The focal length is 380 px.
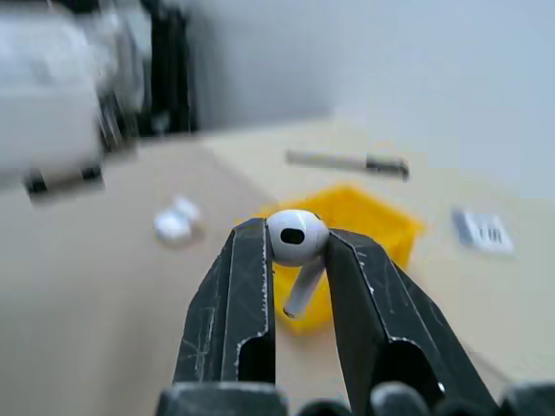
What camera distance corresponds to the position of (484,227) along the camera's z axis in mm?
504

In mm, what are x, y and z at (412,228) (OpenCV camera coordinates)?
(136, 21, 384)

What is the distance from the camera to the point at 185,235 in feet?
1.487

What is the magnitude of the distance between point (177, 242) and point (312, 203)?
0.536 ft

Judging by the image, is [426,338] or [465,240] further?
[465,240]

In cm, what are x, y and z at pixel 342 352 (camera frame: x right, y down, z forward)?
(1.3, 2.9, 7.6)

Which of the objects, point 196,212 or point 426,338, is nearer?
point 426,338

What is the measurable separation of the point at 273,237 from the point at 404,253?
1.067 feet

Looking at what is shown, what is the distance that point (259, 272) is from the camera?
0.068 meters

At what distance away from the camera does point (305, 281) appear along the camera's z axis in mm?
108

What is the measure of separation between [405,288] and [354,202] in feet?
1.229

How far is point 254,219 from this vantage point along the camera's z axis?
94 millimetres

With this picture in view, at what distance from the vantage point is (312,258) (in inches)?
3.83

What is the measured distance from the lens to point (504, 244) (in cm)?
48.6

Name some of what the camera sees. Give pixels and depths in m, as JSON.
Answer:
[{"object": "single earbud", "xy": [296, 243], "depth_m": 0.094}]

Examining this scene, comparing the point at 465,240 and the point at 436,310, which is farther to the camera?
the point at 465,240

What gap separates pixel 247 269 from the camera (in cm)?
6.9
